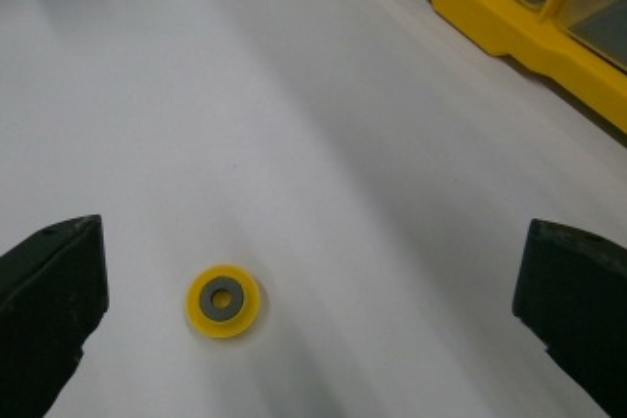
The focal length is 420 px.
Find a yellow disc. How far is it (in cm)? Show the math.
Pixel: (232, 307)
Opposite edges: (186, 301), (259, 301)
Size in pixels = 259 − 186 = 73 px
Actual size ≈ 3.0 cm
Distance from the camera = focal length × actual size ÷ size in pixels = 420 × 3.0 ÷ 73 = 17.3 cm
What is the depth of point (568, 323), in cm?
7.7
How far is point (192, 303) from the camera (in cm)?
16.8
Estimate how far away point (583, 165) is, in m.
0.190
